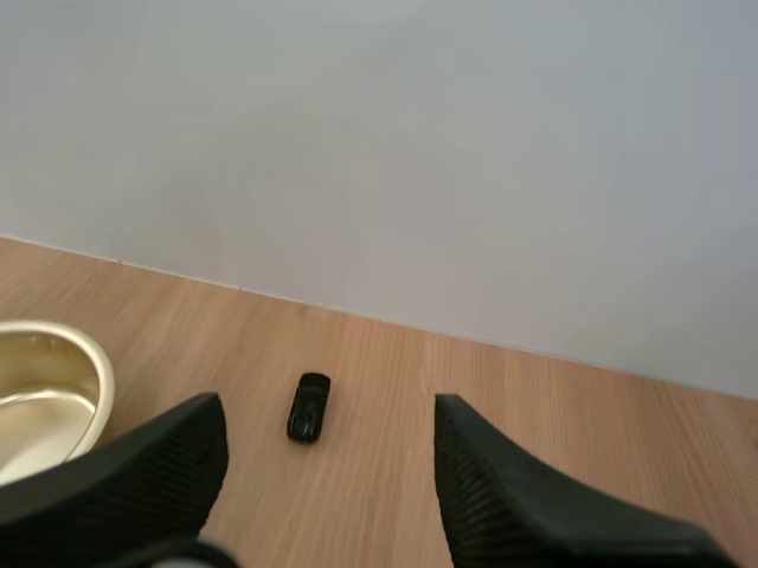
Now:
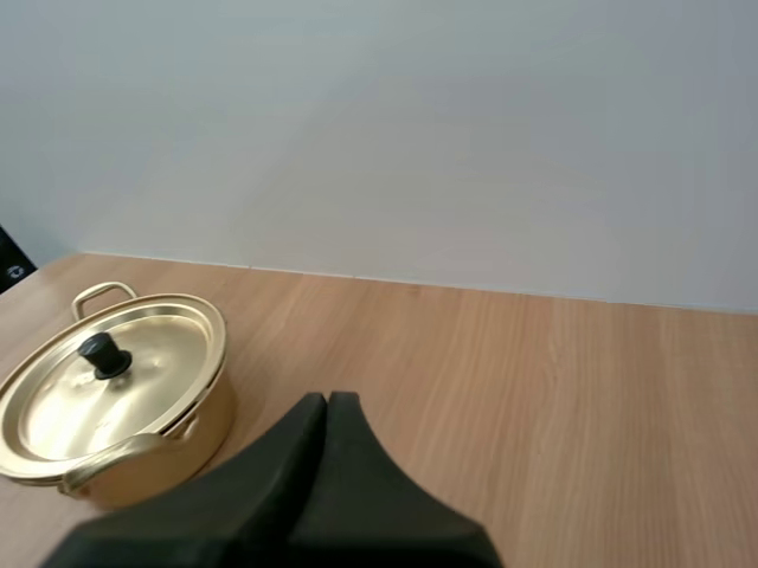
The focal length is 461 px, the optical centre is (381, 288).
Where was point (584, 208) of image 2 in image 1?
[464, 267]
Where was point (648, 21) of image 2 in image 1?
[539, 144]
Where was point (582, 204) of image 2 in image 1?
[462, 264]
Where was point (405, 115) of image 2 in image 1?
[321, 160]
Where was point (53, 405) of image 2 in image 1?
out of view
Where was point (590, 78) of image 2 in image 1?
[488, 173]
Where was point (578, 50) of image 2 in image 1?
[484, 149]
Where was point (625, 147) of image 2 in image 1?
[504, 229]
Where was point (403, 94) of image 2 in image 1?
[323, 141]
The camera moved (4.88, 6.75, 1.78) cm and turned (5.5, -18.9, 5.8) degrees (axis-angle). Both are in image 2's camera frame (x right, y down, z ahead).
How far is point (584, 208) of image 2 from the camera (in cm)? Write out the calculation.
Same point in image 1: (464, 267)
Lens distortion: small
Corrected for the turn = (464, 267) rotated by (-5.5, 18.9, -5.8) degrees = (637, 294)
Disparity in y = 294 − 208 = 86 px
Pixels from centre = 294 − 288 = 6 px
Depth = (focal length × move down − pixels from centre × move ahead) / disparity = (461 × 6.75 − 6 × 1.78) / 86 = (3111.75 − 10.68) / 86 = 3101.07 / 86 = 36.1 cm
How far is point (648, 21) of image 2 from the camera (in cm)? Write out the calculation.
Same point in image 1: (539, 144)
Lens distortion: small
Corrected for the turn = (539, 144) rotated by (-5.5, 18.9, -5.8) degrees = (713, 144)
Disparity in y = 144 − 21 = 123 px
Pixels from centre = 144 − 288 = -144 px
Depth = (focal length × move down − pixels from centre × move ahead) / disparity = (461 × 6.75 − (-144) × 1.78) / 123 = (3111.75 − (-256.32)) / 123 = 3368.07 / 123 = 27.4 cm
